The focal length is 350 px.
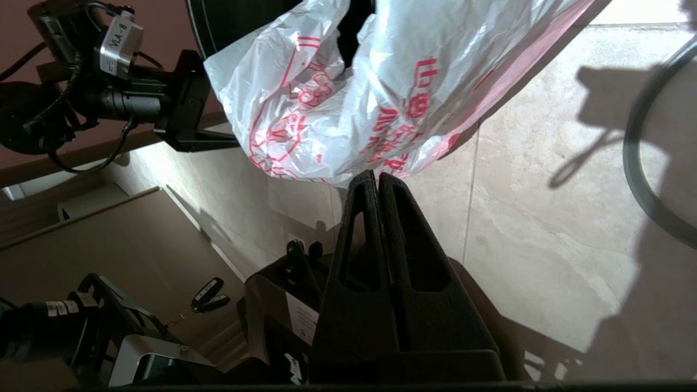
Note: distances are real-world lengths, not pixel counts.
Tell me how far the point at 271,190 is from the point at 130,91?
0.56 m

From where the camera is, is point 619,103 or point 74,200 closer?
point 619,103

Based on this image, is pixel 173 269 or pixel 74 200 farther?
pixel 74 200

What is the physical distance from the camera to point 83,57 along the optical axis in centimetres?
38.8

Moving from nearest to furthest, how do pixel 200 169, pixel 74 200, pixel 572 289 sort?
pixel 572 289, pixel 200 169, pixel 74 200

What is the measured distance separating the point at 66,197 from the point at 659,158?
276.0 centimetres

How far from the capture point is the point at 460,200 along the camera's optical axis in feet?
1.88

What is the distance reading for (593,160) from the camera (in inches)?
16.53

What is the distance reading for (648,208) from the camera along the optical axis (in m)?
0.39

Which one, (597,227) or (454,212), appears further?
(454,212)

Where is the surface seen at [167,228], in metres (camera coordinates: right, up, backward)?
(-0.719, -0.118, -1.421)

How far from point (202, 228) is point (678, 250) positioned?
56.60 inches

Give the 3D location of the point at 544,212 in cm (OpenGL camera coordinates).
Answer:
(27.2, -1.8, -48.5)

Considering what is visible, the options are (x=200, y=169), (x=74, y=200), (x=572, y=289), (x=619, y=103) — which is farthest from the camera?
(x=74, y=200)

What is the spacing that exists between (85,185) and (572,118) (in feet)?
8.82

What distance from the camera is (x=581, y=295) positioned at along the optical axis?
49.6 centimetres

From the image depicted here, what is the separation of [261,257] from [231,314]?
29.4 centimetres

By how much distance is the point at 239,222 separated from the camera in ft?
3.87

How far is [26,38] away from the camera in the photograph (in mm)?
591

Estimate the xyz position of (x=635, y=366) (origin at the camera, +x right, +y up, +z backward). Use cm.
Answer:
(39.7, -23.1, -48.4)

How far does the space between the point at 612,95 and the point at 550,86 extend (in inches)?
2.53

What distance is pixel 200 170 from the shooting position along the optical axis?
1.24 metres

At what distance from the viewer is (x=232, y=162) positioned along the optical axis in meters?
1.04
